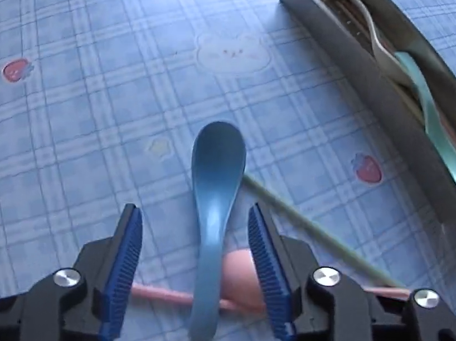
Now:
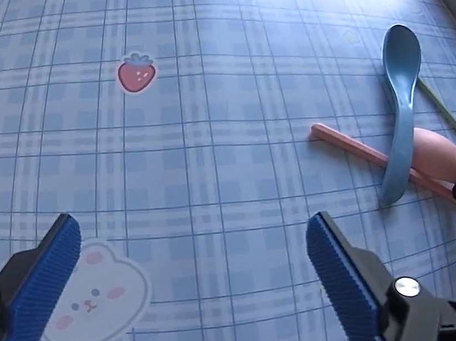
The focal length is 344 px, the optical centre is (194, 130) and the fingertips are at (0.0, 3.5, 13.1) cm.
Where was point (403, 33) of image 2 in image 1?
[217, 133]
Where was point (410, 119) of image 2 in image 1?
[222, 245]
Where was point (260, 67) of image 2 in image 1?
[56, 224]
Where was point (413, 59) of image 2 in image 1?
[232, 164]
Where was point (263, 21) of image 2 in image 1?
[59, 163]
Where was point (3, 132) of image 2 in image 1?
out of view
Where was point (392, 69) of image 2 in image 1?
[201, 189]
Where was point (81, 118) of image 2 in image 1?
out of view
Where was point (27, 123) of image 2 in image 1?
out of view
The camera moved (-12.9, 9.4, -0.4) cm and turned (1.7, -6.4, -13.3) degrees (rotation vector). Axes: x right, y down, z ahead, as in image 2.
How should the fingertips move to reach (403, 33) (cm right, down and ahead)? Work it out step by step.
Same point in image 1: (217, 133)
Lens distortion: too large to triangulate
Depth ≈ 23.5 cm
Right of the camera ≈ 17.0 cm
Down from the camera ≈ -7.9 cm
Offset = (right, down, depth) - fingertips = (17.0, -7.9, 23.5) - (0.0, 3.5, 13.1) = (17.0, -11.4, 10.4) cm
If I closed now, would that point be between the fingertips? no
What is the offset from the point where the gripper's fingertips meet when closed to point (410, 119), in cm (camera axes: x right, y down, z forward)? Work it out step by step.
Same point in image 1: (222, 245)
Lens distortion: too large to triangulate
Depth ≈ 20.0 cm
Right of the camera ≈ 14.6 cm
Down from the camera ≈ -0.7 cm
Offset = (right, down, depth) - fingertips = (14.6, -0.7, 20.0) - (0.0, 3.5, 13.1) = (14.6, -4.2, 6.9) cm
If I closed now, would that point be between the fingertips? no
